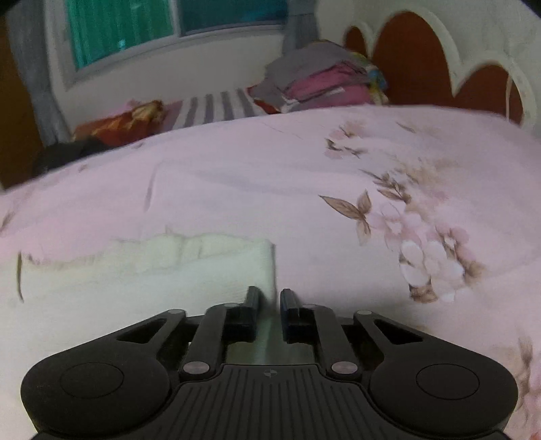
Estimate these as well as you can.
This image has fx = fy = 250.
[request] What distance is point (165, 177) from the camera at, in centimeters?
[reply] 26.4
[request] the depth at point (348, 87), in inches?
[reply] 39.5
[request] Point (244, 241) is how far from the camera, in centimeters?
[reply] 19.2
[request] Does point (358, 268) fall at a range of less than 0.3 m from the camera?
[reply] Yes
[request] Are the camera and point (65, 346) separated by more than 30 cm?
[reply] No
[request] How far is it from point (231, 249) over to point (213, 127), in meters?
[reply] 0.240
